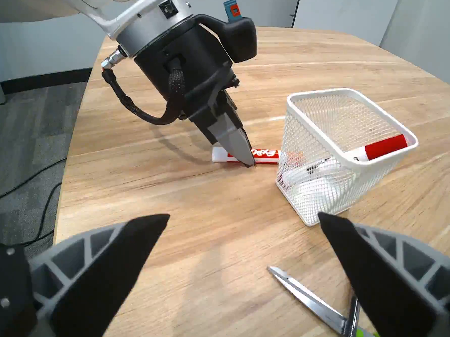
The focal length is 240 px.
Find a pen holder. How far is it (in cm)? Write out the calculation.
Location: (328, 123)
Edges: (279, 188), (373, 102)
Span in the image = √((373 − 279)² + (188 − 102)²) = 127 px
Real span ≈ 13.3 cm
Depth = focal length × real span / span in the image = 240 × 13.3 / 127 = 25.1 cm
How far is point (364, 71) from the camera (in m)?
0.634
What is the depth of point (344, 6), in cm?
207.0
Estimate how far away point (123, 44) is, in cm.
20.5
